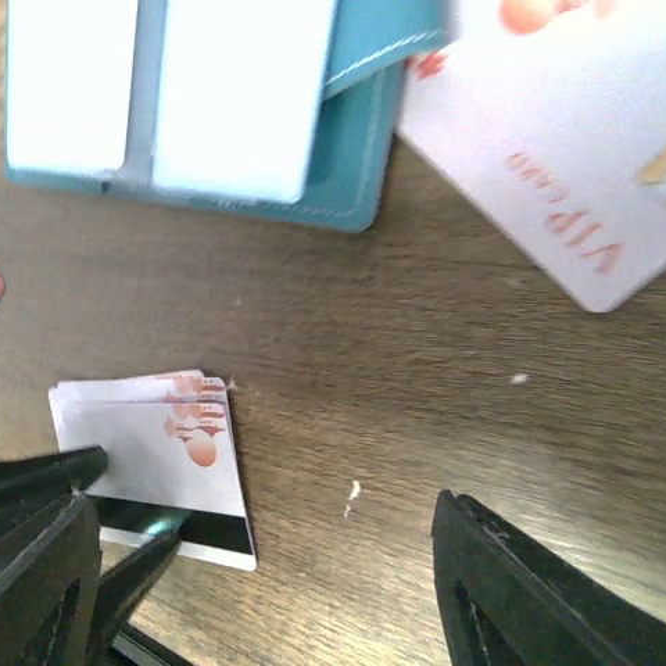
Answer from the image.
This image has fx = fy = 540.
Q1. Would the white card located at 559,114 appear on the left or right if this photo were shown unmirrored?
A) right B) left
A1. A

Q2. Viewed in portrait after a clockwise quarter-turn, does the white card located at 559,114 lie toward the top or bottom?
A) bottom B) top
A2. A

